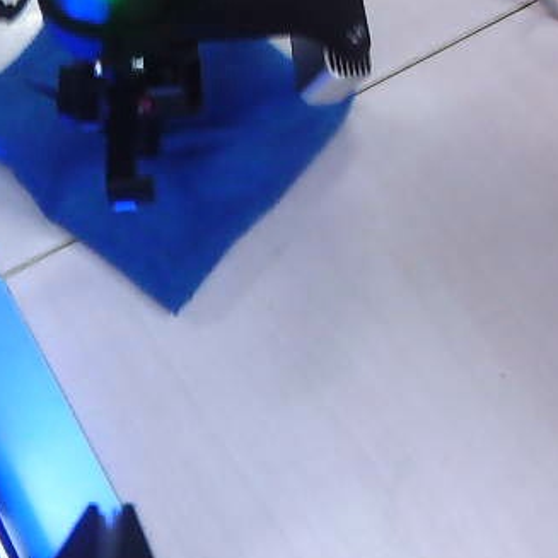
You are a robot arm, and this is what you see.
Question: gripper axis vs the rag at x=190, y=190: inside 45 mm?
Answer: No

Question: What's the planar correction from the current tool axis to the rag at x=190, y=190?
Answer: Right: 8 mm, down: 110 mm

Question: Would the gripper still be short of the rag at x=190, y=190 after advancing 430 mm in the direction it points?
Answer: No

